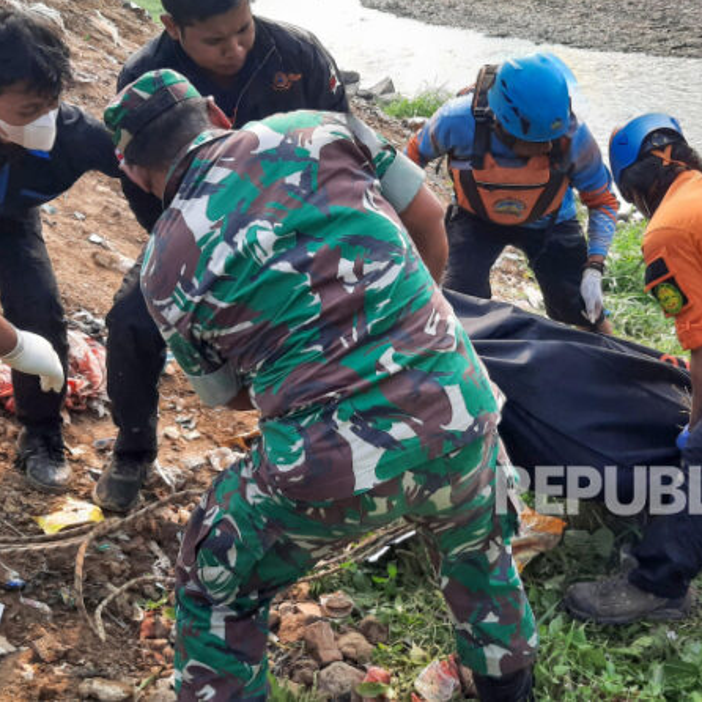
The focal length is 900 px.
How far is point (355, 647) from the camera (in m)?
2.508
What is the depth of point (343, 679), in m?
2.373
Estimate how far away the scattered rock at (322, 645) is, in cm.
248.6
